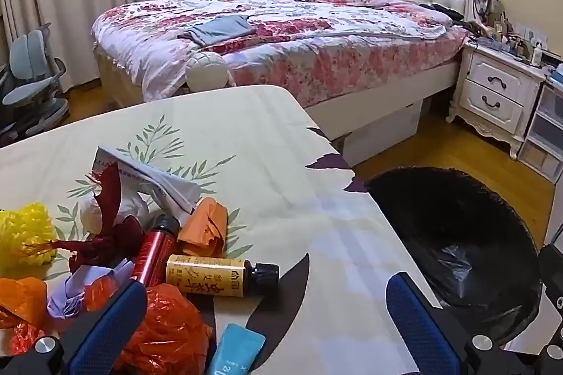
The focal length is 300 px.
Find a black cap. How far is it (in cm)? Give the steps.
Location: (265, 277)
Edge pixels: (262, 295), (266, 263)
Size in the image = sqrt((266 - 262)**2 + (295 - 263)**2) = 32 px
True size ~ 2.0 cm
Distance = focal length * true size / size in the image = 300 * 2.0 / 32 = 18.8 cm
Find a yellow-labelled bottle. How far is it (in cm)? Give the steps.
Location: (196, 274)
Edge pixels: (166, 273), (278, 281)
Size in the image = sqrt((278 - 166)**2 + (281 - 273)**2) = 112 px
True size ~ 6.8 cm
Distance = focal length * true size / size in the image = 300 * 6.8 / 112 = 18.2 cm
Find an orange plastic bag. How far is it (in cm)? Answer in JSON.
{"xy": [26, 335], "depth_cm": 12.7}
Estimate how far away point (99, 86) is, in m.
2.390
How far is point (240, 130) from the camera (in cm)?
34.3
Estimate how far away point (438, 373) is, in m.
0.064
